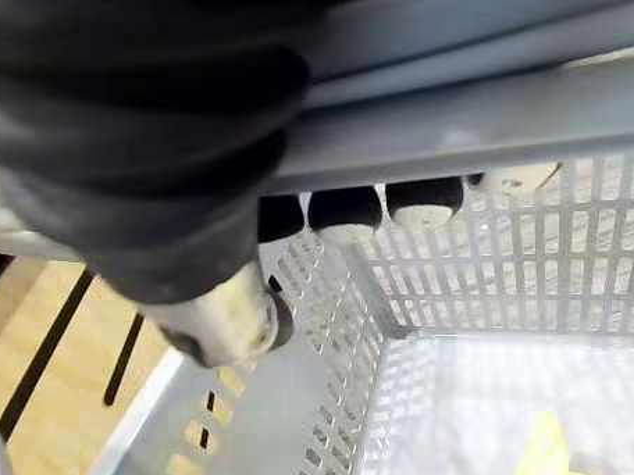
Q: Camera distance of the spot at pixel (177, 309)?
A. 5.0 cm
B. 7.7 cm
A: B
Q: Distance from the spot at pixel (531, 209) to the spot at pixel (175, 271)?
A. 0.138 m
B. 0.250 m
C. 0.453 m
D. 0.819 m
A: B
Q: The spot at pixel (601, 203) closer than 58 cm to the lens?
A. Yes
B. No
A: A
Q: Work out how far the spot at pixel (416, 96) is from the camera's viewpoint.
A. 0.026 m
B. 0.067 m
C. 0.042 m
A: B
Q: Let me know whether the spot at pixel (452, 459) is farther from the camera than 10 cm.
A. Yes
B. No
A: A
